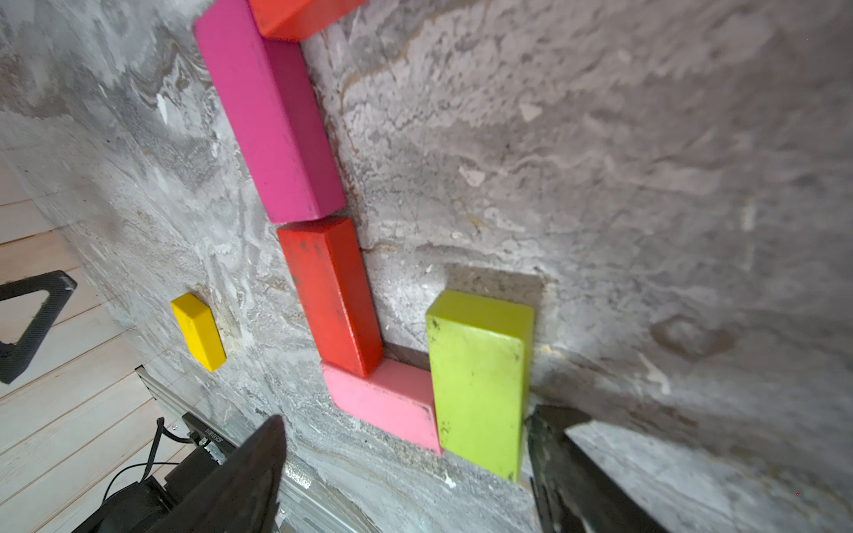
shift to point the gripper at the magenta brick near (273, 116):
left 4.1 cm / up 8.5 cm
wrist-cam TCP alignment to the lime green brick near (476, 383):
right 2.0 cm / up 1.5 cm
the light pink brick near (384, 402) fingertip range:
3.2 cm
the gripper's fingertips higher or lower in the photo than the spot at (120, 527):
higher
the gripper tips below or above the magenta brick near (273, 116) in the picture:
below
